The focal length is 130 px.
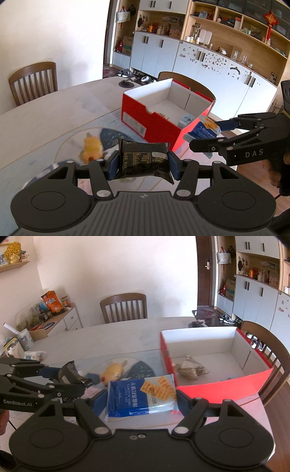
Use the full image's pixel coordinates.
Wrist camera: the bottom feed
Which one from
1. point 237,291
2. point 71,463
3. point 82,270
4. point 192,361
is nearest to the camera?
point 71,463

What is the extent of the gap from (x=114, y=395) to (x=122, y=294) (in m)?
1.224

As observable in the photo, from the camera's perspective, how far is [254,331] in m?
0.563

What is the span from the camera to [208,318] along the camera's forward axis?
2.341m

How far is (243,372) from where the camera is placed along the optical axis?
0.355m

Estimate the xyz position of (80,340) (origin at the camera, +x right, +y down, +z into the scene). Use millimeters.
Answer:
(-311, -95, 620)

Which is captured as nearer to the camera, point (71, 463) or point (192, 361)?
point (71, 463)

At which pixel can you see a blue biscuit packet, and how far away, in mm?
(141, 395), 128 mm

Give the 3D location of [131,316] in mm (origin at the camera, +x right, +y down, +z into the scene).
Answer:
(-105, -439, 1317)

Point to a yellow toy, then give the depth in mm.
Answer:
[112,373], 367 mm

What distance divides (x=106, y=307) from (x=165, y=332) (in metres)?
1.048

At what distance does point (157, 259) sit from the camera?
984 millimetres

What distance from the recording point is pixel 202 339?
0.404m

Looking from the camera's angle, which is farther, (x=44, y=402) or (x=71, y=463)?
(x=44, y=402)

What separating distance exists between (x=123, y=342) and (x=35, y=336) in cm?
70.1

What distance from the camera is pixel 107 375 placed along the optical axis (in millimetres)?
364

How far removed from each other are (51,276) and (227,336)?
1.545m

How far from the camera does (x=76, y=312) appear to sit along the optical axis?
1211 millimetres

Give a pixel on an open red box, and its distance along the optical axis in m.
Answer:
(218, 390), 0.241 m

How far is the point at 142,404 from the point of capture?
122 mm
